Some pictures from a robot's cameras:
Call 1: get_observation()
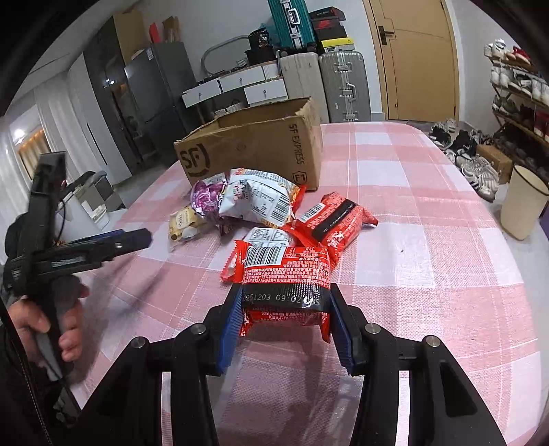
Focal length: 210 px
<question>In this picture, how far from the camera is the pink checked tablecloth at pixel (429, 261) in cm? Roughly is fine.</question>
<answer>about 18 cm</answer>
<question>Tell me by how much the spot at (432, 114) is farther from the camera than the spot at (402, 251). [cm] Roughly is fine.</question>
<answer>about 164 cm</answer>
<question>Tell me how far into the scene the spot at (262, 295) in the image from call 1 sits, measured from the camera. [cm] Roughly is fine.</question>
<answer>about 11 cm</answer>
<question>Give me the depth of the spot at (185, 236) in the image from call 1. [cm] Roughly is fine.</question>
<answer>about 28 cm</answer>
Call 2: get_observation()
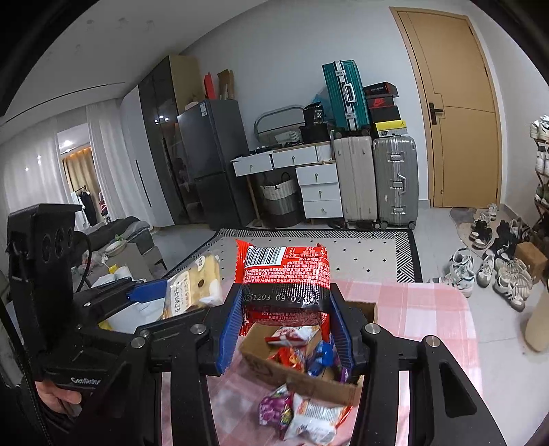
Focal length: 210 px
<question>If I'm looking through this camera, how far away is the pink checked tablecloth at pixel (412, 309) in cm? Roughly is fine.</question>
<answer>about 45 cm</answer>
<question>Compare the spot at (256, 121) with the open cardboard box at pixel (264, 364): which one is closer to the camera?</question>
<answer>the open cardboard box at pixel (264, 364)</answer>
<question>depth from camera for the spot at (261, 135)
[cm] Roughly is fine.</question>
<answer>about 242 cm</answer>
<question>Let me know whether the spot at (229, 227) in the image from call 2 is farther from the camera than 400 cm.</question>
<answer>no</answer>
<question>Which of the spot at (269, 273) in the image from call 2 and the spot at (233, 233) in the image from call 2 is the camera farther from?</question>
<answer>the spot at (233, 233) in the image from call 2</answer>
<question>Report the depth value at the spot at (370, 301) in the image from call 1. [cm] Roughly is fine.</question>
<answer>about 17 cm</answer>
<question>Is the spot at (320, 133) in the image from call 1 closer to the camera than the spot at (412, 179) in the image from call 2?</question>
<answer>yes</answer>
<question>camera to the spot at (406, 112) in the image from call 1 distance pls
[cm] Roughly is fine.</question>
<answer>about 195 cm</answer>
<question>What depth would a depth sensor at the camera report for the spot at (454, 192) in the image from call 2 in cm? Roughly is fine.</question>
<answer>about 188 cm</answer>
